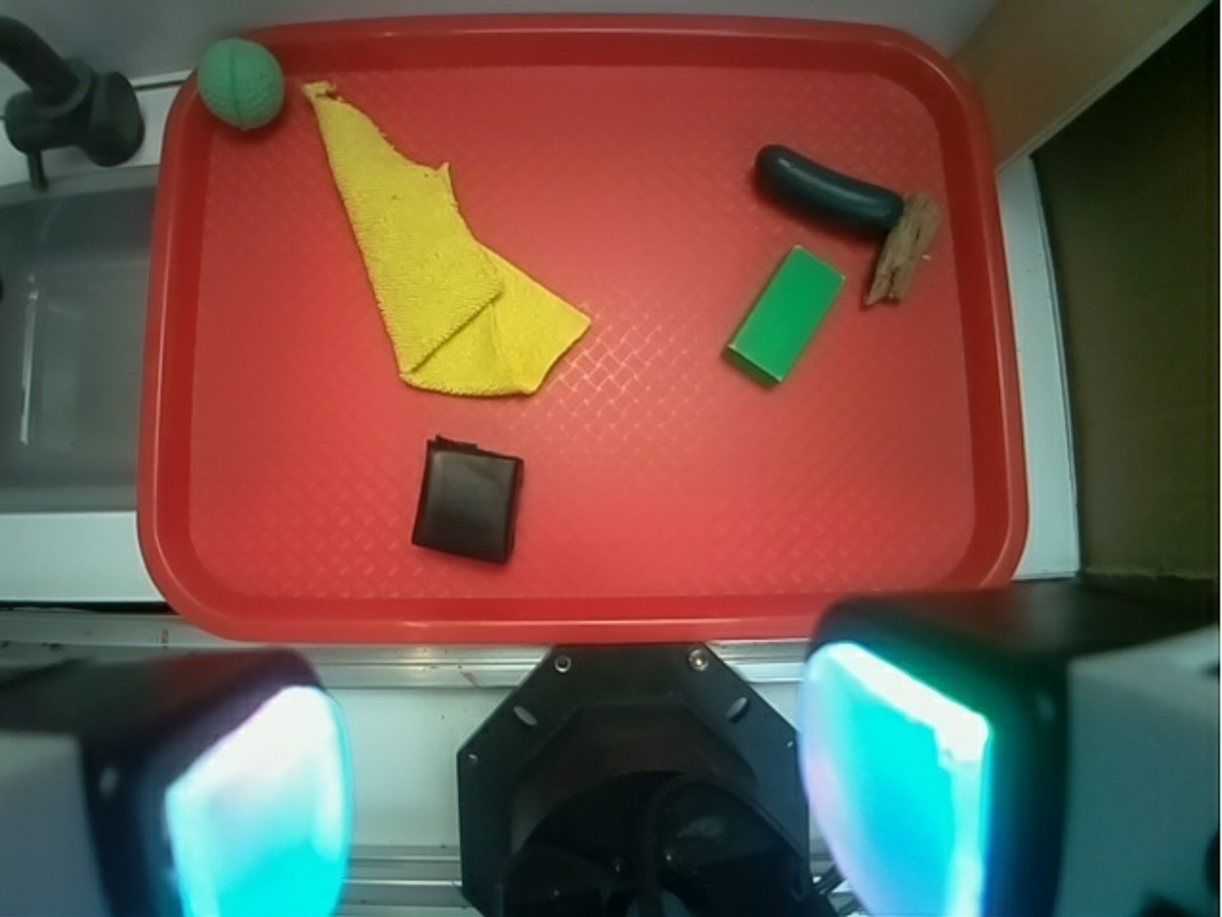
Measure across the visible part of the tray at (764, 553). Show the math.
True size ≈ 40.1 cm
Opposite edges: (147, 330), (1011, 330)
Size in the image = 1011 - 147 = 864 px
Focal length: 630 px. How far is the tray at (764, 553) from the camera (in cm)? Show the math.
Distance = focal length · true size / size in the image = 630 · 40.1 / 864 = 29.2 cm
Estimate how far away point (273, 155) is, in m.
0.300
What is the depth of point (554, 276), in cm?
29.6
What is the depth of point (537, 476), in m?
0.289
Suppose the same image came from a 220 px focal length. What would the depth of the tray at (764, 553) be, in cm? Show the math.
Distance = focal length · true size / size in the image = 220 · 40.1 / 864 = 10.2 cm
